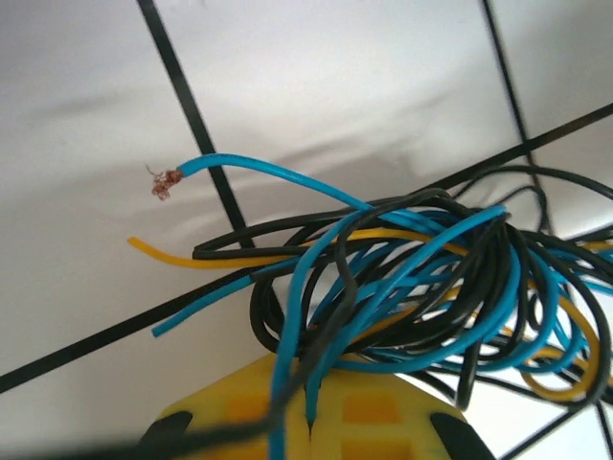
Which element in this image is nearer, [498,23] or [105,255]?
[105,255]

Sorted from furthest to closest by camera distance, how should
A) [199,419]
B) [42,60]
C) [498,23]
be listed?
[498,23], [42,60], [199,419]

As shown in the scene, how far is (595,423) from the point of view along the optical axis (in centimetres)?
14.5

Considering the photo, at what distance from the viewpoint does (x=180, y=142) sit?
0.097 metres

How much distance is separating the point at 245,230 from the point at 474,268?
56 mm

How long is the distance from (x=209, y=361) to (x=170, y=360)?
10mm

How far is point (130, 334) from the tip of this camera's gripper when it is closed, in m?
0.047

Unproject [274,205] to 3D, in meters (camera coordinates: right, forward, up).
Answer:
(-0.008, 0.105, 0.007)

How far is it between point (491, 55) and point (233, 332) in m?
0.119

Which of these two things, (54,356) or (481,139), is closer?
(54,356)

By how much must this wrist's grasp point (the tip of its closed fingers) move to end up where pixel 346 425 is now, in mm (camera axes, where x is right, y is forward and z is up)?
(5, -32, 3)

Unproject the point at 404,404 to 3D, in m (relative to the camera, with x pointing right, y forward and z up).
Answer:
(0.018, 0.067, -0.031)

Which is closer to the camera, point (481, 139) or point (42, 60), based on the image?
point (42, 60)

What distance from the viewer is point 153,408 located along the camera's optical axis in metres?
0.099

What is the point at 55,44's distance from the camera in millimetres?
88

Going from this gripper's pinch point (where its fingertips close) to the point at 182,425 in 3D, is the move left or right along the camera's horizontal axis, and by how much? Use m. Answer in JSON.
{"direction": "left", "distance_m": 0.021}

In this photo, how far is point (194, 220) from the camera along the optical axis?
0.099 metres

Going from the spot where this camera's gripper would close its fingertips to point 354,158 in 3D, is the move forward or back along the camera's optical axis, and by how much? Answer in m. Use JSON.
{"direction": "forward", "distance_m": 0.017}

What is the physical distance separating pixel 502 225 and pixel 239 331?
0.237 ft

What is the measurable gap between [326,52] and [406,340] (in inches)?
3.15

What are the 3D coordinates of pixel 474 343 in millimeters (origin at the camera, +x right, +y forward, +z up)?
(35, 79, -23)

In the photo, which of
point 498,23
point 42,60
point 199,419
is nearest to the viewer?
point 199,419

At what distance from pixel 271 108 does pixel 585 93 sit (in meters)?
0.115

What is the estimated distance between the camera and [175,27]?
9.5 cm

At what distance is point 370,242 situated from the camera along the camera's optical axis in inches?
3.56

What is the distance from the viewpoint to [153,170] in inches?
3.78

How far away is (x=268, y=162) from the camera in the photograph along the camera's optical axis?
0.339 feet
